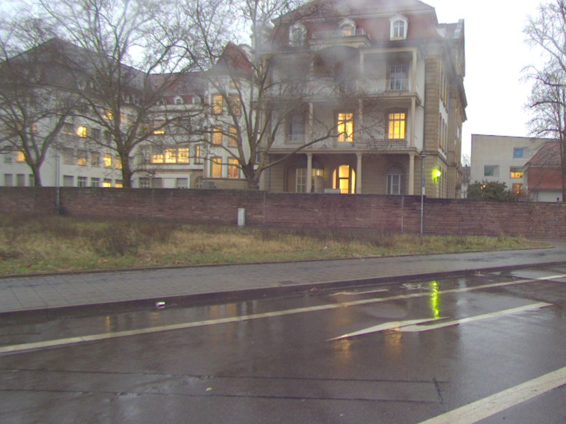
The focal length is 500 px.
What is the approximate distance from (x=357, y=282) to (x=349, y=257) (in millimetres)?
3638

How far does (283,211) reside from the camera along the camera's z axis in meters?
32.9

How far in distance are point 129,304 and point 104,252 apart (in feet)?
15.9

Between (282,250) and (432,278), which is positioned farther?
(282,250)

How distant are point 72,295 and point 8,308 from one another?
1.06 meters

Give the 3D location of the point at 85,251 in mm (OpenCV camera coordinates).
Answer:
(-4632, 915, 12648)

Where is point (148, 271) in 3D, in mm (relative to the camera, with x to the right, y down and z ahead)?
(-2822, 1232, 11096)

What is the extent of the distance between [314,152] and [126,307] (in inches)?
1409

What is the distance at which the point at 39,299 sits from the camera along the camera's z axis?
8.27 metres

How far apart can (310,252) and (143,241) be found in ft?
16.1

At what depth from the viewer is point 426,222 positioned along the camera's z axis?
2966cm

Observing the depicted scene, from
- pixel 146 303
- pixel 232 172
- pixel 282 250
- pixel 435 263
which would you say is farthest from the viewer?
pixel 232 172

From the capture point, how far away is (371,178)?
143 ft

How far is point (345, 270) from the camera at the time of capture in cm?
1200

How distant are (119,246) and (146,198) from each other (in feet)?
83.8

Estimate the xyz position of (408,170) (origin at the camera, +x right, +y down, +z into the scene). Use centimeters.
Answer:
(1092, -348, 4212)

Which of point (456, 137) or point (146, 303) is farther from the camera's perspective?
point (456, 137)

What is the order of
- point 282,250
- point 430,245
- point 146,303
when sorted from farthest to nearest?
point 430,245, point 282,250, point 146,303

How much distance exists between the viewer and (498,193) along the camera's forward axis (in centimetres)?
2894

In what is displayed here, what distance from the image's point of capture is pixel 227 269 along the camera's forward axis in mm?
11712

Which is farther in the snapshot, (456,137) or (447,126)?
(456,137)

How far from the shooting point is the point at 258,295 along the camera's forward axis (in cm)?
955

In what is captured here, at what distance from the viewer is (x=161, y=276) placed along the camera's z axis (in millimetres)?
10358
